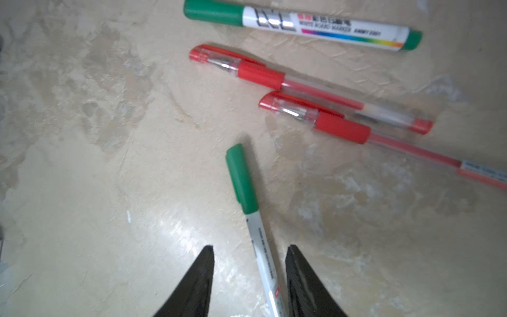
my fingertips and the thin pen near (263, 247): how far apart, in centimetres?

Approximately 2.4 cm

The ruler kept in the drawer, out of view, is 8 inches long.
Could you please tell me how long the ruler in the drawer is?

8 inches

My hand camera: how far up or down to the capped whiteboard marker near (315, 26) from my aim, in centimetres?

Up 10.4 cm

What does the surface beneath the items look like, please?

Pale with mottled, darker patches

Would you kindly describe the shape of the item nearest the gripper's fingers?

It is long, slim and straight, like a thin stick.

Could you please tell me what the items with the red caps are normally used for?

Writing on paper

